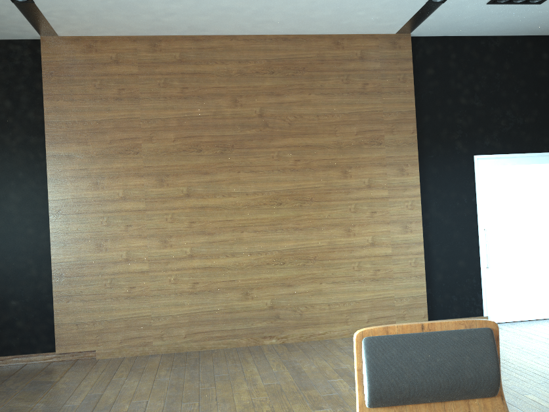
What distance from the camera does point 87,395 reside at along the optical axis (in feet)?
16.8

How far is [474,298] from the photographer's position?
7359 millimetres

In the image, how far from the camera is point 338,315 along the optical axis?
702cm

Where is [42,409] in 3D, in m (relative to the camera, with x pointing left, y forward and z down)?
(1.90, 4.79, 1.68)

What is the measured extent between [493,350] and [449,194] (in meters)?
6.11

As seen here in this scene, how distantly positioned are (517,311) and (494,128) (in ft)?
7.86

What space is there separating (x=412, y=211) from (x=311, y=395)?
10.5ft

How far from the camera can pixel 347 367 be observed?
5.56 m

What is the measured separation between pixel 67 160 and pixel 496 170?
5309 mm

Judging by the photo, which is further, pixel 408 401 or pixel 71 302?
pixel 71 302

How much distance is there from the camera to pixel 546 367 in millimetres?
5133

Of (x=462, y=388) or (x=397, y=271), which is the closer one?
(x=462, y=388)

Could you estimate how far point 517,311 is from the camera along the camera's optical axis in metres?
7.45

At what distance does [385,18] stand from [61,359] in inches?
212

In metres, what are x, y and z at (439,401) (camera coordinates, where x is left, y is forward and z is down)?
(-0.44, 1.51, 0.51)

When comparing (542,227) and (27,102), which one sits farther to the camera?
(542,227)

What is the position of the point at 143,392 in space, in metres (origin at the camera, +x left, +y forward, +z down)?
(1.15, 5.12, 1.65)

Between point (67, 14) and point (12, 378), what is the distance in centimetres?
378

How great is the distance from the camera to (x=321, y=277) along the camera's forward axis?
7.01m

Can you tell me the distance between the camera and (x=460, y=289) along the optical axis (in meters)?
7.34

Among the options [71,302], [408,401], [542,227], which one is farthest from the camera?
[542,227]

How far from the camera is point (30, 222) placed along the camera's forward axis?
6711mm

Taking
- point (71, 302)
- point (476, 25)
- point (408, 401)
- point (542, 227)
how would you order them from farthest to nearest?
point (542, 227)
point (476, 25)
point (71, 302)
point (408, 401)
